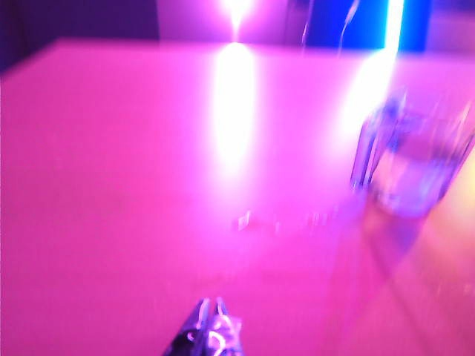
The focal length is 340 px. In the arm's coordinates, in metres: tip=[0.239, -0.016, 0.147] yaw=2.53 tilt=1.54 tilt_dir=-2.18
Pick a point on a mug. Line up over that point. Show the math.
Mug: pixel (413, 165)
Going straight down, the gripper lands: below the image
Offset right in the image ≈ 0.155 m
Offset up in the image ≈ 0.197 m
Image right, in the arm's axes = (cos(yaw), sin(yaw)) = (cos(2.53), sin(2.53)) = (-0.819, 0.574)
Image up, in the arm's axes = (-sin(yaw), cos(yaw)) = (-0.574, -0.819)
Move = offset right × image right + offset up × image up = 0.155 × (-0.819, 0.574) + 0.197 × (-0.574, -0.819) = (-0.240, -0.072) m
New position = tip + move = (0.239, -0.016) + (-0.240, -0.072) = (-0.001, -0.088) m
Distance to move = √((-0.240)² + (-0.072)²) = 0.251 m
Lined up to begin with (within 0.02 m)? 0.251 ≥ 0.02, so no
